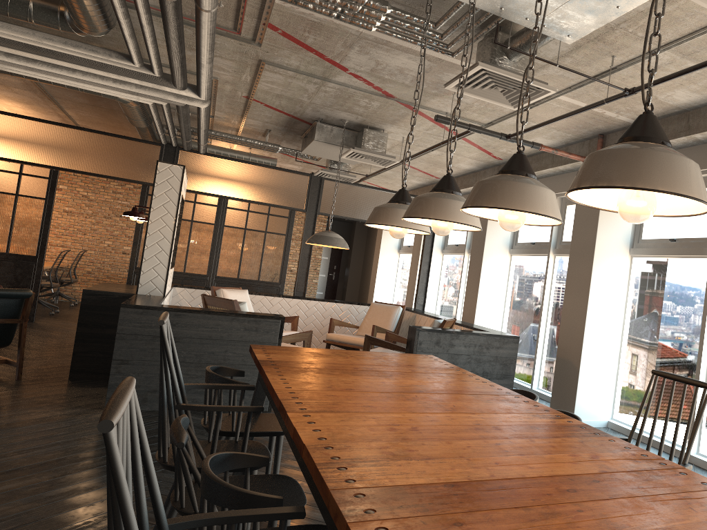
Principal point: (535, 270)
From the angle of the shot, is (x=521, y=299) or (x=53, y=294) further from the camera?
(x=53, y=294)

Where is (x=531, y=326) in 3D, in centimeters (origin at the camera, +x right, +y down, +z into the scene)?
(-6, 76, 790)

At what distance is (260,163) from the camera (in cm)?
932

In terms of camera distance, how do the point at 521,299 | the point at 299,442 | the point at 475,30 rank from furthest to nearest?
the point at 521,299 > the point at 475,30 > the point at 299,442

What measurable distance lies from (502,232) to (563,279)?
1599 mm

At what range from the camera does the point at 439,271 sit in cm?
1103

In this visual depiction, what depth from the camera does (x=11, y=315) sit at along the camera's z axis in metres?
4.96

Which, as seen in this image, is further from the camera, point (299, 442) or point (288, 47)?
point (288, 47)

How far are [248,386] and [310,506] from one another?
2.92 feet

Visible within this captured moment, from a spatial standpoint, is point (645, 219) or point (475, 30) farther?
point (475, 30)

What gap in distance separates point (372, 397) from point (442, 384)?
1.82 feet

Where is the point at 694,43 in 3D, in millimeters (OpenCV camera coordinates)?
(1063, -1523, 3853)

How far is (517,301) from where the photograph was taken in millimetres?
8320

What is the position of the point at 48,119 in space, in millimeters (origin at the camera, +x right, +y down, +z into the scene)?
(-7815, -2434, 9208)

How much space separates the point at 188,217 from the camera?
9120 millimetres

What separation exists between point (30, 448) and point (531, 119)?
4721 millimetres

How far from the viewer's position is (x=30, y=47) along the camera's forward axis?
14.9 feet

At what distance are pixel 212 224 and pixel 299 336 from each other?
4.73 m

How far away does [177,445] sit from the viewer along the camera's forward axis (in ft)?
5.86

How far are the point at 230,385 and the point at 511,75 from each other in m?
2.50

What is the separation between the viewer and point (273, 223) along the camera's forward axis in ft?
32.0

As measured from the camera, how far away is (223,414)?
9.89ft

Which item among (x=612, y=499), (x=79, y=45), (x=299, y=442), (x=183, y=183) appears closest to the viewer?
(x=612, y=499)
